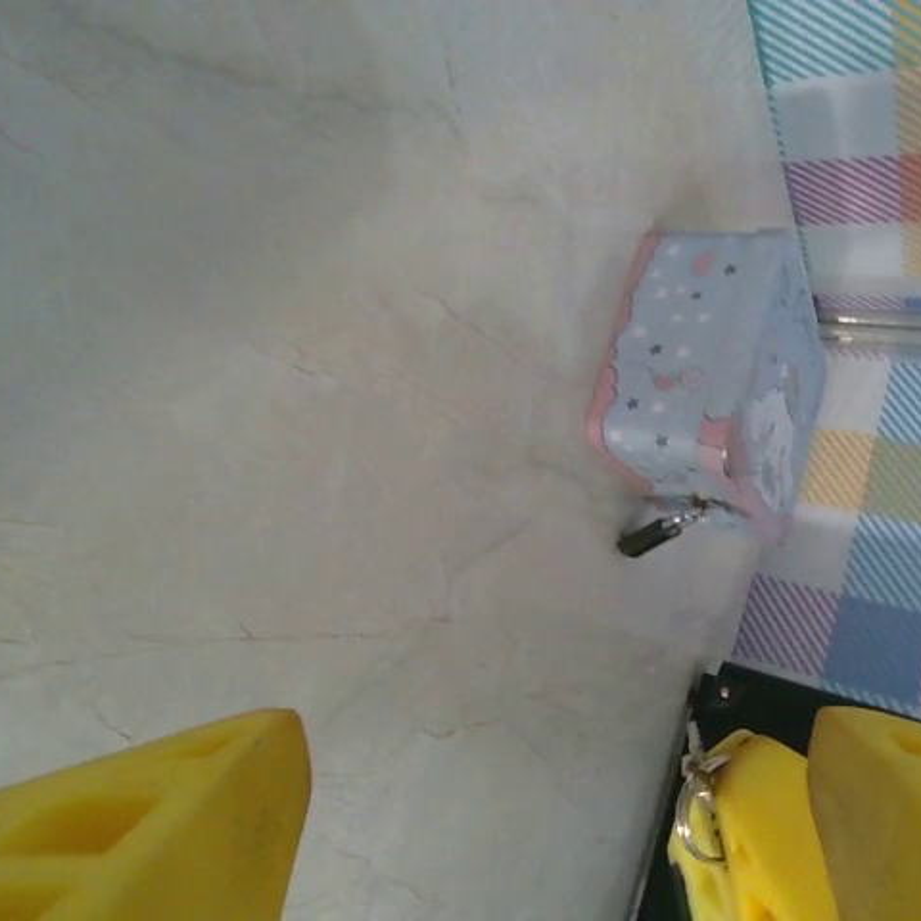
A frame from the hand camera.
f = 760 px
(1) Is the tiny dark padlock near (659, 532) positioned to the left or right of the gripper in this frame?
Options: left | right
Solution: right
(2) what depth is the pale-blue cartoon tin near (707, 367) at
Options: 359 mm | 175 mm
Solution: 359 mm
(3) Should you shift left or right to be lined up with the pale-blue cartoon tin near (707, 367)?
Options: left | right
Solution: right
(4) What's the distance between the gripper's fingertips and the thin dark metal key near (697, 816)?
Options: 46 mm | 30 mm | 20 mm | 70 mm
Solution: 70 mm
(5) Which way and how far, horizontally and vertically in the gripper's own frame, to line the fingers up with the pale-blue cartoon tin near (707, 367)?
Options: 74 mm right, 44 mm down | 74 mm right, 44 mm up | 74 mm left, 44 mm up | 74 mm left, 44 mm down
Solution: 74 mm right, 44 mm down
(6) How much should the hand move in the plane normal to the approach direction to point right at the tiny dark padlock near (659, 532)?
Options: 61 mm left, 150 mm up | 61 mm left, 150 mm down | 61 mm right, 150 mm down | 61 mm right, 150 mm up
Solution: 61 mm right, 150 mm down
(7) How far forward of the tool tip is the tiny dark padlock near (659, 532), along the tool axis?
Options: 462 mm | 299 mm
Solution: 299 mm
